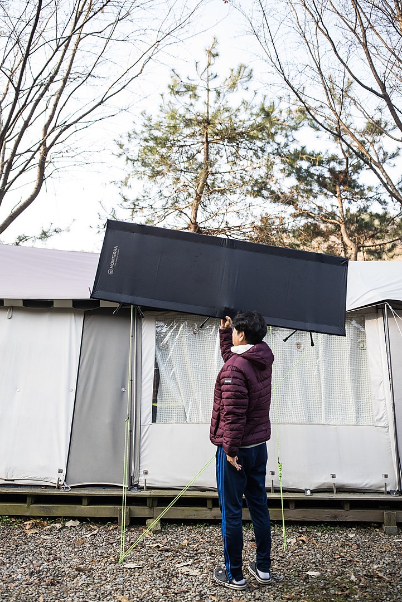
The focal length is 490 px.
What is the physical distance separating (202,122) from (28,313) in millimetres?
6633

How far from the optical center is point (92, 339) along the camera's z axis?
4309 millimetres

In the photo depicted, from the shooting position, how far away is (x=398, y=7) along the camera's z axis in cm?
632

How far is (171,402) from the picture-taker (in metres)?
4.21

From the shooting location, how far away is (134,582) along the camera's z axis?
9.85ft

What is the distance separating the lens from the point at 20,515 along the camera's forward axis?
3934 millimetres

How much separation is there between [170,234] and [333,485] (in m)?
2.48

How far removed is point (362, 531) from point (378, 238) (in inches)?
306

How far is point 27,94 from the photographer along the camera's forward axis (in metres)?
6.17

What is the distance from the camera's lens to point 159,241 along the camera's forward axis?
350 cm

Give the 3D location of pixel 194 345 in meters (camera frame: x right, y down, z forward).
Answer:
(-0.05, 0.40, 4.32)

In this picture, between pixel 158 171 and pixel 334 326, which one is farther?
pixel 158 171

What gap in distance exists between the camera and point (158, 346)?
4316mm

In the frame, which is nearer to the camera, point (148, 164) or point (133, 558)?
point (133, 558)

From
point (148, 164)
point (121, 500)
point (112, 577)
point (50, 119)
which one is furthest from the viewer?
point (148, 164)

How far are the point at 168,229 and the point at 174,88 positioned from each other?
7.08 m

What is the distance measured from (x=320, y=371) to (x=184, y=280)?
5.38ft

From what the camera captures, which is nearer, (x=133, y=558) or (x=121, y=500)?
(x=133, y=558)

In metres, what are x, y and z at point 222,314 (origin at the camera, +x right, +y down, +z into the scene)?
(0.15, 0.09, 3.45)

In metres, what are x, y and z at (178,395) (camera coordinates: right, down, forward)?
(-0.19, 0.82, 4.24)

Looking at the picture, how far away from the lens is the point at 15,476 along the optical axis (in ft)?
13.3

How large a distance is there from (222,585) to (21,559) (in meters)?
1.37

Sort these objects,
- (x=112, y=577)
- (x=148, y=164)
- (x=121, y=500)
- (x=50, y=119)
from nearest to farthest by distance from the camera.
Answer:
(x=112, y=577) < (x=121, y=500) < (x=50, y=119) < (x=148, y=164)
